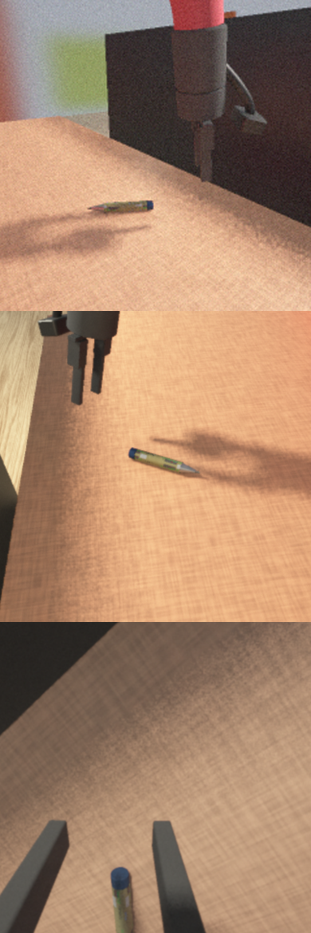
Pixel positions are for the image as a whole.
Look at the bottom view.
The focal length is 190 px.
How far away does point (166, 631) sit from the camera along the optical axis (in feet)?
0.47

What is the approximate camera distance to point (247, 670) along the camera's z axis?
149 millimetres

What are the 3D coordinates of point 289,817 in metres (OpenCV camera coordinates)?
(0.108, 0.033, 0.175)

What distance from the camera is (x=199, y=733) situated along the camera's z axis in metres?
0.16

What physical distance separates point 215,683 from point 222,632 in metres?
0.03

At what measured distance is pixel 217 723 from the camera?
15.9cm

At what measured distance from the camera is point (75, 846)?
0.20 meters

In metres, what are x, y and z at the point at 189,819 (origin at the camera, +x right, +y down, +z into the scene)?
(0.029, 0.038, 0.181)

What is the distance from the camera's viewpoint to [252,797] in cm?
17.3

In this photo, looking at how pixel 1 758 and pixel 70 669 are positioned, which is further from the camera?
pixel 1 758

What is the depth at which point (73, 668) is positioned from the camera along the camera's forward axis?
0.501 ft

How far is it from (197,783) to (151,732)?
0.193 ft

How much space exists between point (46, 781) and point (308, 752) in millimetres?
226

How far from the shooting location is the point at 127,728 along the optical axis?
163 millimetres
